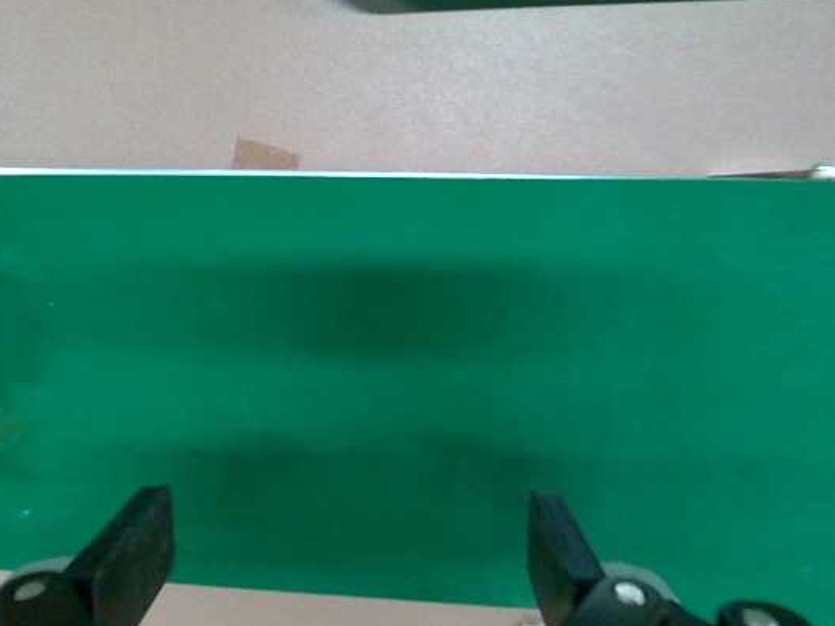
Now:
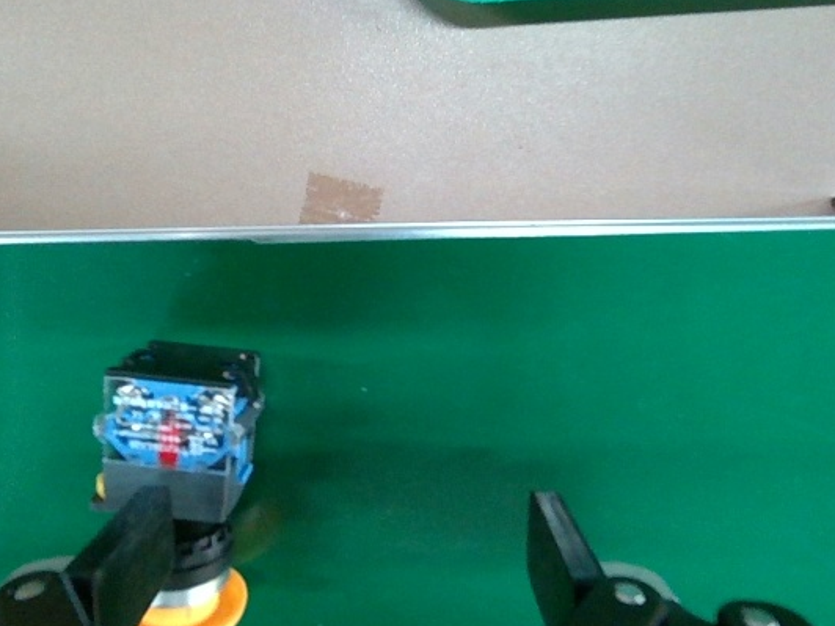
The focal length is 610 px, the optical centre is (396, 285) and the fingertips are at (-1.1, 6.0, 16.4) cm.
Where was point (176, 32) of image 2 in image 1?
[127, 12]
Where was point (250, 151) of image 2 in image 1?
[186, 117]
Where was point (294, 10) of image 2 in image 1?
out of view
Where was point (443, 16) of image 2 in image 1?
[355, 3]
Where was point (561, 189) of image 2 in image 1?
[459, 159]
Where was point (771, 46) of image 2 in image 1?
[647, 35]
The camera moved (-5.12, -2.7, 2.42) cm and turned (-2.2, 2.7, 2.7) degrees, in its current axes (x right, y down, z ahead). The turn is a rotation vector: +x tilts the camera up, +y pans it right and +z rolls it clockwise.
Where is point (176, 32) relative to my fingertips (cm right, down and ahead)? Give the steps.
Match in image 1: (127, 12)
Lens distortion: small
Corrected for the turn = (127, 12) rotated by (2.2, -2.7, -2.7) degrees = (73, -9)
Disparity in x = 73 - 176 = -103 px
Pixels from centre = 73 - 396 = -323 px
Depth = (focal length · move right - pixels from centre · move ahead) / disparity = (610 · (-5.12) - (-323) · 2.42) / (-103) = (-3123.2 - (-781.66)) / (-103) = -2341.54 / (-103) = 22.7 cm
Right of the camera = (x - centre x) · depth / focal length = (176 - 396) · 22.7 / 610 = -8.2 cm
Down from the camera = (y - centre y) · depth / focal length = (32 - 285) · 22.7 / 610 = -9.4 cm
Offset = (right, down, depth) - fingertips = (-8.2, -9.4, 22.7) - (-1.1, 6.0, 16.4) = (-7.1, -15.4, 6.3) cm
Between the fingers? no
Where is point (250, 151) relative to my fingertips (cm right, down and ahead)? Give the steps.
Match in image 1: (186, 117)
Lens distortion: small
Corrected for the turn = (186, 117) rotated by (2.2, -2.7, -2.7) degrees = (142, 99)
Disparity in x = 142 - 250 = -108 px
Pixels from centre = 142 - 396 = -254 px
Depth = (focal length · move right - pixels from centre · move ahead) / disparity = (610 · (-5.12) - (-254) · 2.42) / (-108) = (-3123.2 - (-614.68)) / (-108) = -2508.52 / (-108) = 23.2 cm
Right of the camera = (x - centre x) · depth / focal length = (250 - 396) · 23.2 / 610 = -5.6 cm
Down from the camera = (y - centre y) · depth / focal length = (151 - 285) · 23.2 / 610 = -5.1 cm
Offset = (right, down, depth) - fingertips = (-5.6, -5.1, 23.2) - (-1.1, 6.0, 16.4) = (-4.5, -11.1, 6.8) cm
Between the fingers? no
